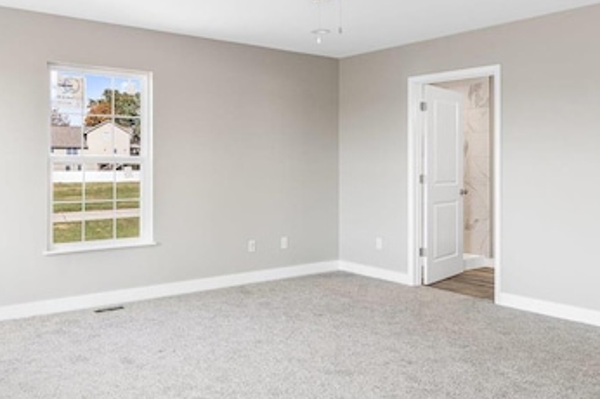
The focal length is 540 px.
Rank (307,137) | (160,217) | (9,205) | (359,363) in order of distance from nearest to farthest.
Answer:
1. (359,363)
2. (9,205)
3. (160,217)
4. (307,137)

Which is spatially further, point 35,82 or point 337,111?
point 337,111

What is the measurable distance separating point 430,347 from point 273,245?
2.50m

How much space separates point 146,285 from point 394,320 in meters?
2.26

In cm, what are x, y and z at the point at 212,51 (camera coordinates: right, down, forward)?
(-86, -147, 533)

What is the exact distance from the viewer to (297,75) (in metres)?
5.98

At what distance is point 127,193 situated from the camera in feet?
16.3

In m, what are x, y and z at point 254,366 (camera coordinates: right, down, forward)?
(-0.28, 1.02, 3.34)

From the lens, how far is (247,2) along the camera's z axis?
4.10m

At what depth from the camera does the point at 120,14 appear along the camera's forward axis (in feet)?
14.5

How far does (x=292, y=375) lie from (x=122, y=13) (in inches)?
123

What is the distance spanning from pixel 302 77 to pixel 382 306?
106 inches

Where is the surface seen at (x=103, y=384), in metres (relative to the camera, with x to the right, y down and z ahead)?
(-1.10, 1.03, 3.07)

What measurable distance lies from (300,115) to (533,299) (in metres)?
2.99

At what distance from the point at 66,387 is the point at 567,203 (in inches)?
150

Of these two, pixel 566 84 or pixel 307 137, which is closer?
pixel 566 84

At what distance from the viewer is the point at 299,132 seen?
19.8 ft

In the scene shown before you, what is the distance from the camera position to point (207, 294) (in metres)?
5.18

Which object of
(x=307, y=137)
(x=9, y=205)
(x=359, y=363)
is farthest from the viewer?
(x=307, y=137)

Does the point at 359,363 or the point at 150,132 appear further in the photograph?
the point at 150,132

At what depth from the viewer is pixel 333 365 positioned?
3.37 m

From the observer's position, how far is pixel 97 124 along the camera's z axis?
479 centimetres

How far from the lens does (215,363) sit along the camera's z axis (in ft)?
11.2
